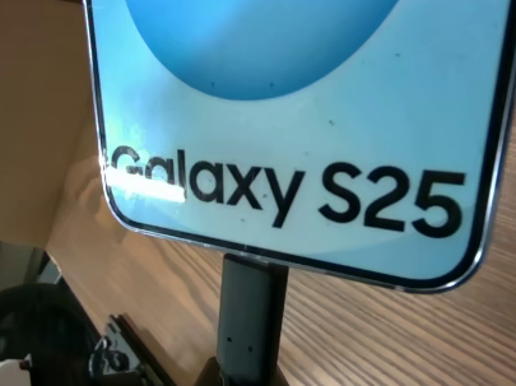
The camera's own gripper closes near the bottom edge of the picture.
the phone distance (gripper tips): 6.2 cm
